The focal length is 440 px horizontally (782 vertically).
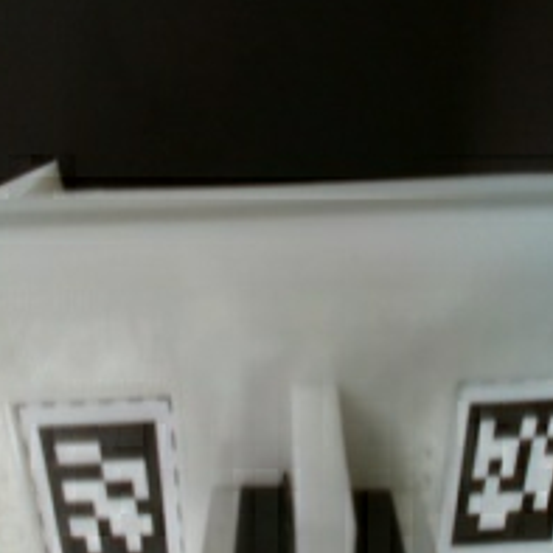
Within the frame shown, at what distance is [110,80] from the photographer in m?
0.12

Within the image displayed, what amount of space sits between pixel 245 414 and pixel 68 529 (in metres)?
0.04

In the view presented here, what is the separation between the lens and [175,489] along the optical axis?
8.0 cm

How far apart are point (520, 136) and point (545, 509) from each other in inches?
2.47

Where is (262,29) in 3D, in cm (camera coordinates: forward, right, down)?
(11.6, -0.4, -3.6)

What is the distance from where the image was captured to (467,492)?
0.08 metres

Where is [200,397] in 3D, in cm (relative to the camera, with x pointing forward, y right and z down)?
(7.5, -1.3, 1.1)

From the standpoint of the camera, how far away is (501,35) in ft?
0.38

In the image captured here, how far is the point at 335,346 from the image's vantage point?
72mm

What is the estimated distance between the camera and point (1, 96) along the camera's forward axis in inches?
4.82

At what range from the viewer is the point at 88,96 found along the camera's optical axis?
122 millimetres

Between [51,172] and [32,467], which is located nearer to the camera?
[32,467]

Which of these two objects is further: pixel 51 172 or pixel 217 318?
pixel 51 172

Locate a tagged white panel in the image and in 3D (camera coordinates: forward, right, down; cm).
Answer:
(273, 312), at (7.1, 0.0, 0.3)

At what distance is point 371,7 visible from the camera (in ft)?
0.37

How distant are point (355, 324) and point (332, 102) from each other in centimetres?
5.7

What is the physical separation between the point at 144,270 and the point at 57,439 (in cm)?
2.5
